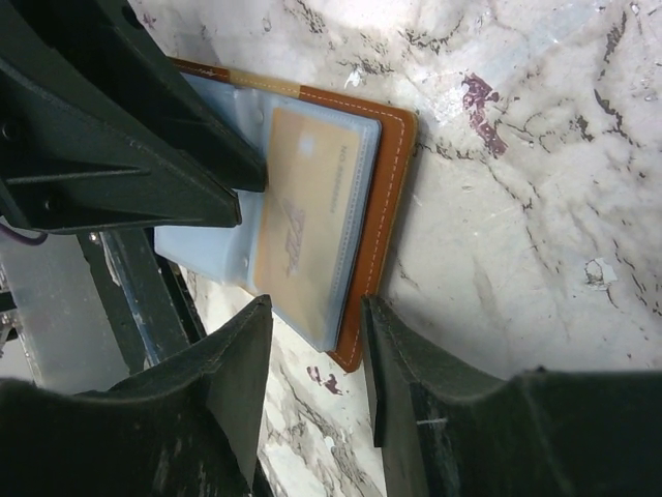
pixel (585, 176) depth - 0.106 m
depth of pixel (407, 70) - 0.132 m
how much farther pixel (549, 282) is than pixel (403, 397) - 0.056 m
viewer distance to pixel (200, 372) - 0.080 m
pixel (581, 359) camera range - 0.116 m
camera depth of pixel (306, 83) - 0.161 m
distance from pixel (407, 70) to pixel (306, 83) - 0.046 m
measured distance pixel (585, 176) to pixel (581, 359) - 0.052 m
